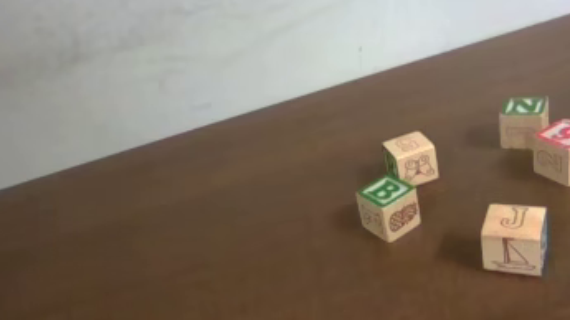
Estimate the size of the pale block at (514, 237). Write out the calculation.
Physical size: about 3.9 cm
Edge pixels: (514, 205), (514, 272)
Size in the image = 272 - 205 = 67 px
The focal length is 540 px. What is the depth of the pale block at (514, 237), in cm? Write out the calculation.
Distance from the camera = focal length * physical size / size in the image = 540 * 3.9 / 67 = 31.4 cm
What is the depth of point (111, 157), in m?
0.636
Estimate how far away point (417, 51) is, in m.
0.605
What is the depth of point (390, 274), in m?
0.343
